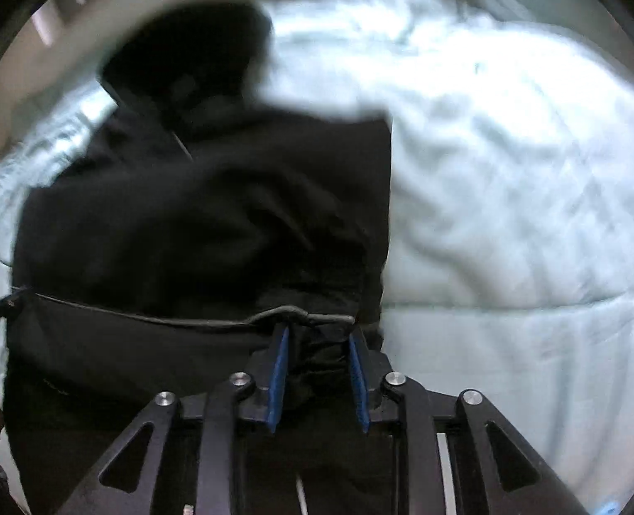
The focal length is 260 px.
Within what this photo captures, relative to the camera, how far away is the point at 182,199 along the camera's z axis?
0.485 feet

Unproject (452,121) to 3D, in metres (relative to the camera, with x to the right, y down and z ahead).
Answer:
(0.138, -0.142, 0.210)

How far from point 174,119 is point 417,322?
288 mm

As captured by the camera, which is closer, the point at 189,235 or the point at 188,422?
the point at 188,422

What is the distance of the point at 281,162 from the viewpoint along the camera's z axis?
15.3 centimetres

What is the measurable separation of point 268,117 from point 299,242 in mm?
124

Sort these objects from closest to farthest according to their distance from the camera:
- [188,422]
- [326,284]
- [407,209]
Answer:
1. [188,422]
2. [326,284]
3. [407,209]

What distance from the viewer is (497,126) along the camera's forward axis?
7.75 inches

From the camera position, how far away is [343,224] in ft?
0.471

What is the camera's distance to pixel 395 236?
0.189 meters

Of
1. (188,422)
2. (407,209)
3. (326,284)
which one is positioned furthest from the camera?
(407,209)

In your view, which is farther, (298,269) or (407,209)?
(407,209)

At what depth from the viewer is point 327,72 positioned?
24.3cm

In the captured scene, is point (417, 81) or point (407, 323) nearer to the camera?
point (407, 323)

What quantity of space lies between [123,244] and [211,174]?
3.12 inches

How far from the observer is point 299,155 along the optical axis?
0.154 m

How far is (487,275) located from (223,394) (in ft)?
0.633

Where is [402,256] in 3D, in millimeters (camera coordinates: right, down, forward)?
(64, -1, 184)

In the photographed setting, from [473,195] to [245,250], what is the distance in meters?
0.187

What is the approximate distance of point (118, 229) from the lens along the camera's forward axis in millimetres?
142

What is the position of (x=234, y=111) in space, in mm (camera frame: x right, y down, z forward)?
(-75, -133, 197)

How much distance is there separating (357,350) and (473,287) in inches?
4.92

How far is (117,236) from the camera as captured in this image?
14.1cm
